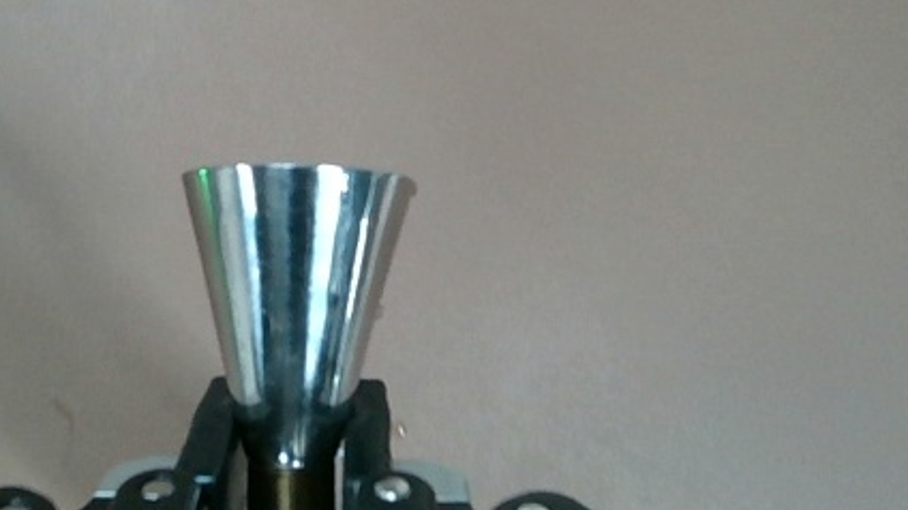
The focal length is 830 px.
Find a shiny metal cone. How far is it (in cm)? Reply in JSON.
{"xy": [294, 236], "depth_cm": 13.7}
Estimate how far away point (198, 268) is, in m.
0.360
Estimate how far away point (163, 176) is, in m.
0.367
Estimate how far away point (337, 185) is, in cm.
13.7
